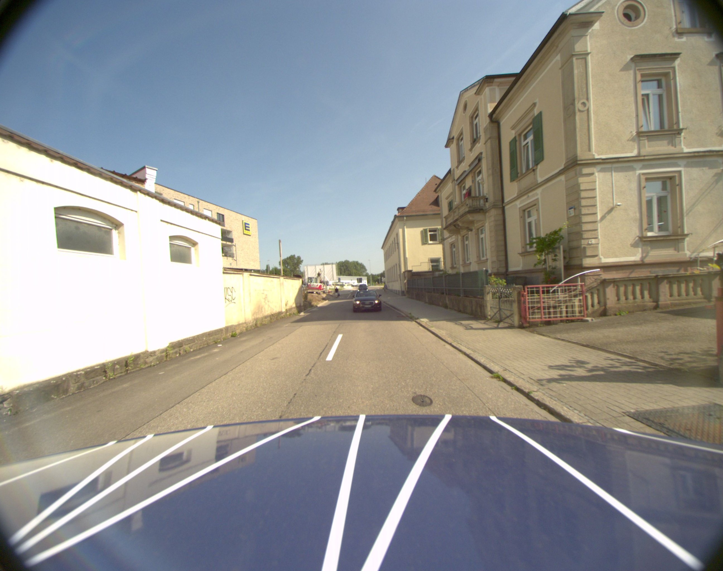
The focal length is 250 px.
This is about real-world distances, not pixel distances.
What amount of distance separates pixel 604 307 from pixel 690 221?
5.73 metres

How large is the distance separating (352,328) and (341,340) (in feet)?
7.59

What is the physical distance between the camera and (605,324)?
21.9ft

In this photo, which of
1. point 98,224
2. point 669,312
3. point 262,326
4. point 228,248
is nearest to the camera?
point 98,224

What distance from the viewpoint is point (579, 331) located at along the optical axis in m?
6.48

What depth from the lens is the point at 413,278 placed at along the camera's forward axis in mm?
26796

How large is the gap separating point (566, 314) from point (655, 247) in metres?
5.01

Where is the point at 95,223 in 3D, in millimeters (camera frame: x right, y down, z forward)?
(-5195, -1254, 4925)

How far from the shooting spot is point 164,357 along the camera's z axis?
611cm

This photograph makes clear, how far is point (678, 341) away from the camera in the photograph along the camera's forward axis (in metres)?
4.97

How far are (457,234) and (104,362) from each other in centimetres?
1944

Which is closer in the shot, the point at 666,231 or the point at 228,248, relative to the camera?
the point at 666,231

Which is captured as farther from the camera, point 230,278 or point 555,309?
point 230,278

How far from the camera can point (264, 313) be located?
12.3m

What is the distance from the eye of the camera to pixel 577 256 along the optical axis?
9030mm

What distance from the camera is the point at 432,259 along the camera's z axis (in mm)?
29541

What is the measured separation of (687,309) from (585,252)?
2847mm

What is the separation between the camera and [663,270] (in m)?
8.84

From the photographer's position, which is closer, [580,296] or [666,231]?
[580,296]

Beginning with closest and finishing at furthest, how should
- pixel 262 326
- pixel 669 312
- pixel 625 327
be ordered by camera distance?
pixel 625 327 → pixel 669 312 → pixel 262 326

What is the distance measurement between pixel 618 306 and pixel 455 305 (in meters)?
5.73

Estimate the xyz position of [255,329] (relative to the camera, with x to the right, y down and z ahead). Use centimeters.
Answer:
(-466, 177, 1104)

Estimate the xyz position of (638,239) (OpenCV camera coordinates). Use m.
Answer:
(9.66, -1.71, 8.88)
